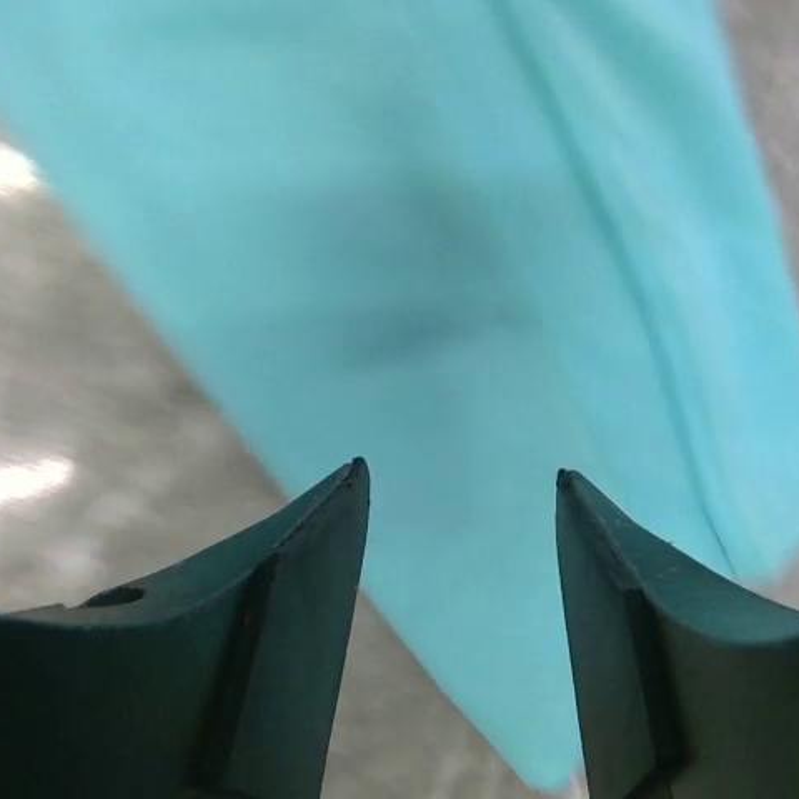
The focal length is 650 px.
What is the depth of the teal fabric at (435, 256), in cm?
25.5
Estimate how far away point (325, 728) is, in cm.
11.2
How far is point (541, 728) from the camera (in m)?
0.33
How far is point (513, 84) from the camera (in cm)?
23.1
